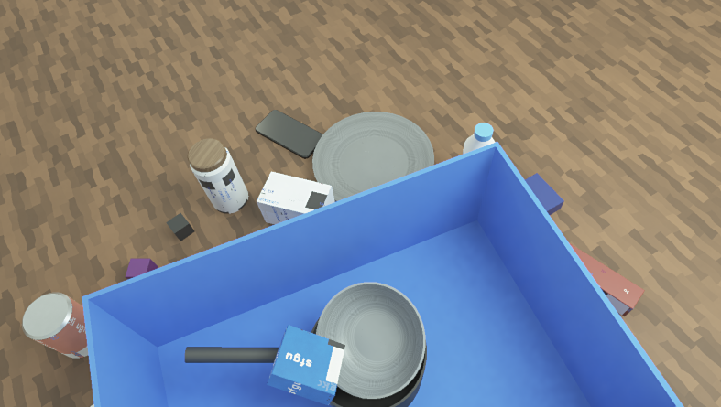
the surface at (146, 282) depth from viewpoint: 67.9 cm
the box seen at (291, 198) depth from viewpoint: 89.2 cm
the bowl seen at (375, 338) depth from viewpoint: 76.3 cm
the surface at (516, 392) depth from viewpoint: 76.7 cm
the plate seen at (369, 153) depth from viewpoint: 102.0 cm
